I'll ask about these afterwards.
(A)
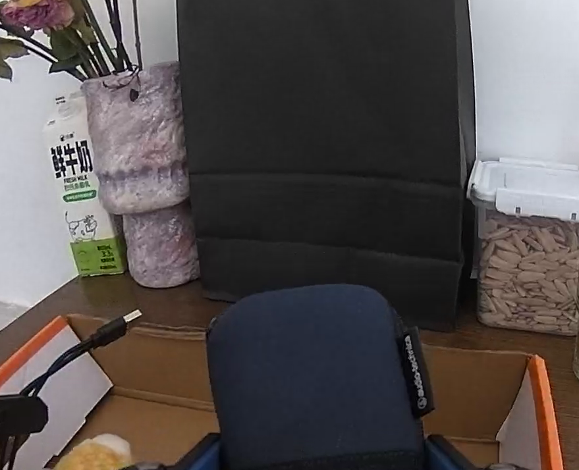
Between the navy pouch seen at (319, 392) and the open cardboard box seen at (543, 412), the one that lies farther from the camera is the open cardboard box.
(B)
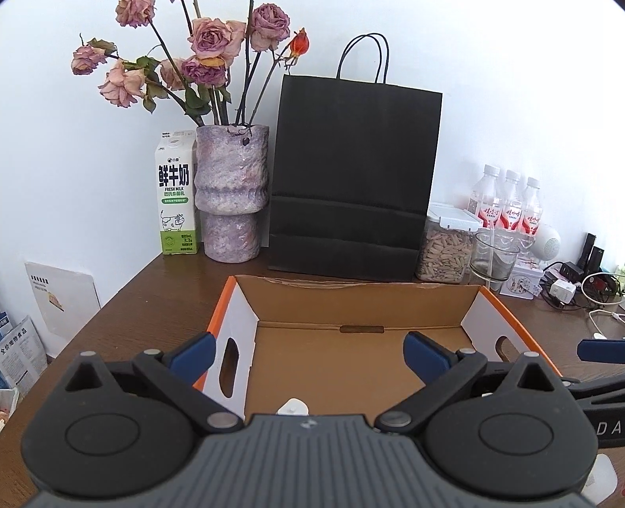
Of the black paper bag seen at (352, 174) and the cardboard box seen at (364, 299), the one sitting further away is the black paper bag.
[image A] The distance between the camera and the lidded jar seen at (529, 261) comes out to 34.9 centimetres.
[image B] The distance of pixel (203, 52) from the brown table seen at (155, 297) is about 35.3 centimetres.
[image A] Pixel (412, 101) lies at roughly 34.4 centimetres from the camera.
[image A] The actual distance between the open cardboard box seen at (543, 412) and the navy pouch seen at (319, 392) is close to 13.6 centimetres.
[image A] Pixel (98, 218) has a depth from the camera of 56.6 centimetres.
